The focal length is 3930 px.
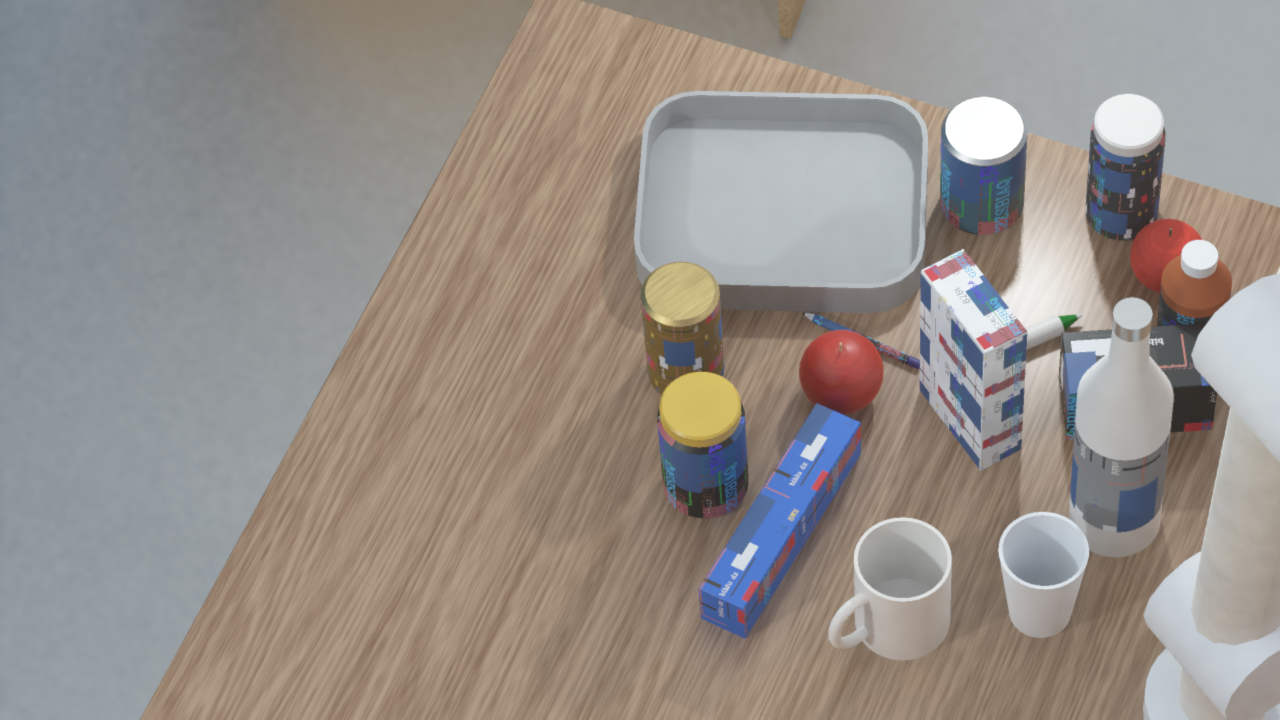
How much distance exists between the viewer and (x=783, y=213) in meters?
3.458

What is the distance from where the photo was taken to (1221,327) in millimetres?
2748

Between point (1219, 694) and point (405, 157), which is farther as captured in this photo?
point (405, 157)

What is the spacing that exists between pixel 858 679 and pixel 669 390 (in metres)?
0.282

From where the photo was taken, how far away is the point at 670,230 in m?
3.454

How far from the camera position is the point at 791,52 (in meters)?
4.595

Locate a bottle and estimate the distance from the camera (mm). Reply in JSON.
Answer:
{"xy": [1121, 440], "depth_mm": 3100}

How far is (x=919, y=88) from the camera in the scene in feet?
14.945

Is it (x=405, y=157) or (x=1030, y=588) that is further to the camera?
(x=405, y=157)

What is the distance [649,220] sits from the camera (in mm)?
3462

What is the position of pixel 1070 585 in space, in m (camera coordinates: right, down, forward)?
(0.343, 0.180, 3.132)

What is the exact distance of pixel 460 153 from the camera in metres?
3.518

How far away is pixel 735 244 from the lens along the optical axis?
135.52 inches

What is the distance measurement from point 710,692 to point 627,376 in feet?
1.046

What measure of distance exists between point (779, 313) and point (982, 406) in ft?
0.838

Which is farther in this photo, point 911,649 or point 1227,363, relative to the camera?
point 911,649

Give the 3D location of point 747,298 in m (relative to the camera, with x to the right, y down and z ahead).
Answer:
(0.093, -0.053, 3.392)

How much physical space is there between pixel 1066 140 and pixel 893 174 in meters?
1.064

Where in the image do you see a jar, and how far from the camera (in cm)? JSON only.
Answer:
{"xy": [1125, 166], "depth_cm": 333.0}
